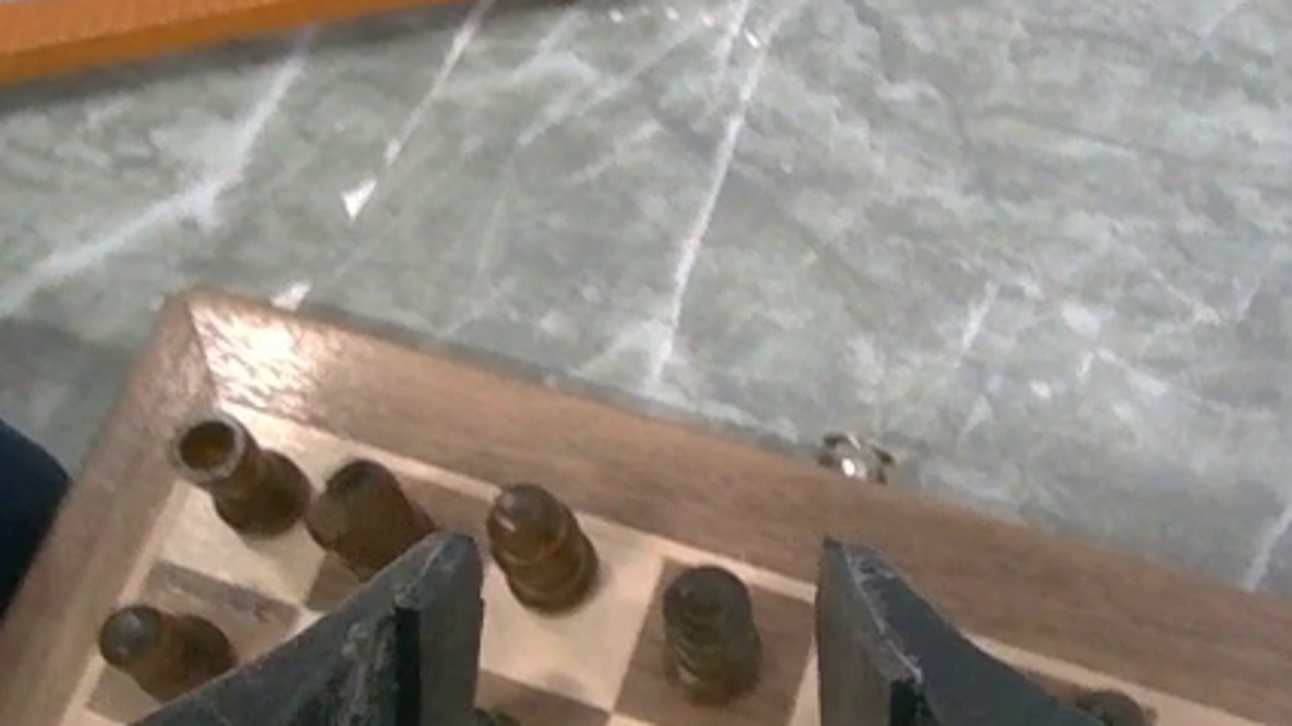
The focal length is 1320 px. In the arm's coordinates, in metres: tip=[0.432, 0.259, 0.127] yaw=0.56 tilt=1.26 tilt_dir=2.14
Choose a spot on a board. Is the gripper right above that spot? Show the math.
Board: pixel (603, 426)
Spot straight below the gripper: (687, 715)
Gap right in the picture ≈ -0.016 m
Gap up in the picture ≈ 0.055 m
Picture right, in the arm's axes = (cos(yaw), sin(yaw)) = (cos(0.56), sin(0.56)) = (0.847, 0.531)
Picture up, in the arm's axes = (-sin(yaw), cos(yaw)) = (-0.531, 0.847)
Move = gap right · picture right + gap up · picture up = -0.016 · (0.847, 0.531) + 0.055 · (-0.531, 0.847) = (-0.043, 0.038) m
Target = tip + move = (0.432, 0.259) + (-0.043, 0.038) = (0.389, 0.297) m
Distance to move = √((-0.043)² + 0.038²) = 0.057 m
Lined up (within 0.02 m)? 0.057 ≥ 0.02, so no
